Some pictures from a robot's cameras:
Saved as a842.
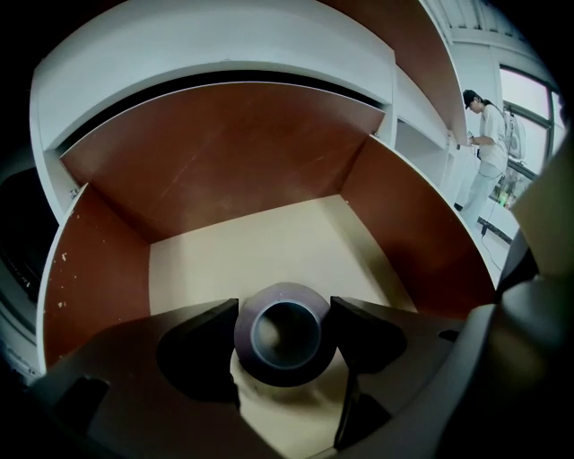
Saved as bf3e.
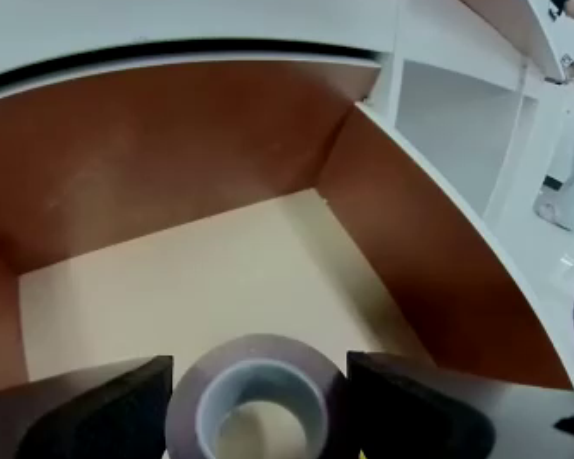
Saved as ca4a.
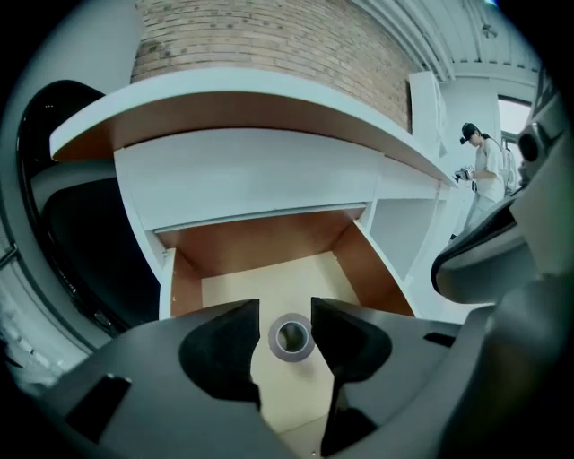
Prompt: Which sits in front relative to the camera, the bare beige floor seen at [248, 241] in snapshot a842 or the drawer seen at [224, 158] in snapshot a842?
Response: the drawer

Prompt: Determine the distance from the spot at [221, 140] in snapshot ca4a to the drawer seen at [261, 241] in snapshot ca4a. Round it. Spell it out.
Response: thirteen centimetres

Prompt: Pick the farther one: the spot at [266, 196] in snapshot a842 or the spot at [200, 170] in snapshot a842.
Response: the spot at [266, 196] in snapshot a842

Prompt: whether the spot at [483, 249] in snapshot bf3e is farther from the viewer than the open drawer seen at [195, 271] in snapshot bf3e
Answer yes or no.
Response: no

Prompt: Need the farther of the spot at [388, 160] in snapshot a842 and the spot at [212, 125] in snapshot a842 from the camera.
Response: the spot at [388, 160] in snapshot a842

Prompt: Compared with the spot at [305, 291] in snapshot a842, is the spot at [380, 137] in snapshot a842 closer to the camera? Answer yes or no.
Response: no

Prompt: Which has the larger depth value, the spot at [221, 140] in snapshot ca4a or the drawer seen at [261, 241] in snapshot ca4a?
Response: the drawer seen at [261, 241] in snapshot ca4a

